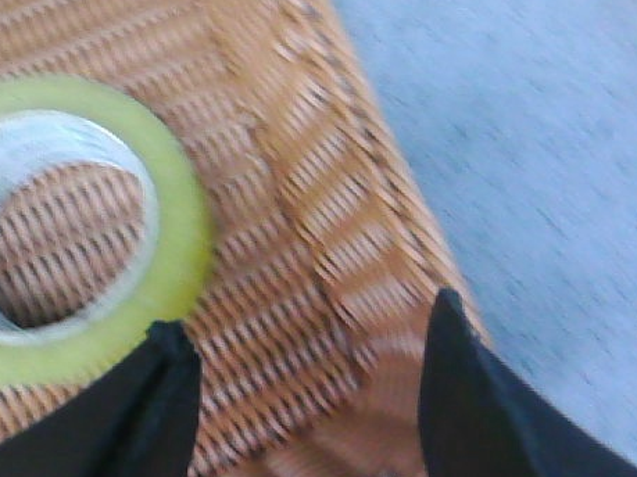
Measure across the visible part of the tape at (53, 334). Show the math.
Real span ≈ 10.9 cm
Edge pixels: (45, 76), (45, 383)
Span in the image = 383 − 76 = 307 px
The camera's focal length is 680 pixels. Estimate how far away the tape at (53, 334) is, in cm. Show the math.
Distance from the camera = focal length × real span ÷ span in the image = 680 × 10.9 ÷ 307 = 24.1 cm
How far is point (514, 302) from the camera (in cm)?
29.8
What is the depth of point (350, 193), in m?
0.252
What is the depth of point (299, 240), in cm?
28.9
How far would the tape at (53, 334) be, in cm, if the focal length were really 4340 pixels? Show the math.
Distance from the camera = focal length × real span ÷ span in the image = 4340 × 10.9 ÷ 307 = 154.1 cm
